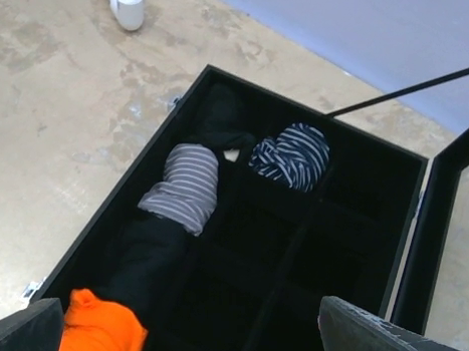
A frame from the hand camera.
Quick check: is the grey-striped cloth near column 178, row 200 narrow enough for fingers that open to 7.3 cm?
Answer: Yep
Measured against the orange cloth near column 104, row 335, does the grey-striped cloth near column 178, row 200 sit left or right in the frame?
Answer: Right
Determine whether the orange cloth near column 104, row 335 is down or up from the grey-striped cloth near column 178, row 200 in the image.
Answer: Down
